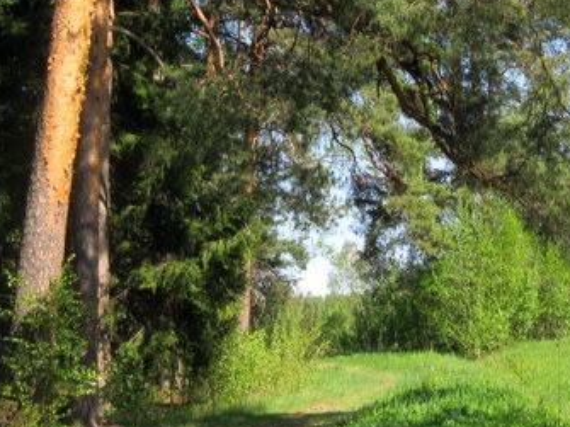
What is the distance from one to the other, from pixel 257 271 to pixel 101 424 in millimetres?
19880

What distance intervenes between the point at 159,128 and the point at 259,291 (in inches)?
655

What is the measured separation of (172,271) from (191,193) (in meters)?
1.72

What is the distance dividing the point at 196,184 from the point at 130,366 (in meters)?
4.44

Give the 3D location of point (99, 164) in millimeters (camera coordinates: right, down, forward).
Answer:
(-2913, -792, 15898)

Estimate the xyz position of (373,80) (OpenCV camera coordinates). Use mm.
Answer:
(1356, -2031, 14920)

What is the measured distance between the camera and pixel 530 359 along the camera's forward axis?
21.6m

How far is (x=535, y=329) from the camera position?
3555 centimetres

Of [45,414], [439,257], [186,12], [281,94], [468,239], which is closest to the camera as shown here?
[45,414]

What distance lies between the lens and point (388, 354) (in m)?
34.4

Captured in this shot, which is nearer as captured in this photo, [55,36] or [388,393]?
[55,36]

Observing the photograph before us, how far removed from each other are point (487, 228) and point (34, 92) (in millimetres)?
14000

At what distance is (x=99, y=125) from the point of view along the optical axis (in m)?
15.7

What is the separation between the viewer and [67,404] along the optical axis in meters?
13.1

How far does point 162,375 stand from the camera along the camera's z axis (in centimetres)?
2169

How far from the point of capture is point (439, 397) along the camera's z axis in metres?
13.4

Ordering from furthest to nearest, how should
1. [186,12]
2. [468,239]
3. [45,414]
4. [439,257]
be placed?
[439,257] → [468,239] → [186,12] → [45,414]

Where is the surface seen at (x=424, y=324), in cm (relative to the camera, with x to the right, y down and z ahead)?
(559, 441, 3919)

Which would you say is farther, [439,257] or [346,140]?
[439,257]

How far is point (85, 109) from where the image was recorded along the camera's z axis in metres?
15.6

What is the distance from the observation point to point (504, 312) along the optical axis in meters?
26.7

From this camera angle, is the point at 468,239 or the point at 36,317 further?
the point at 468,239

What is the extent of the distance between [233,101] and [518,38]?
15.9 feet
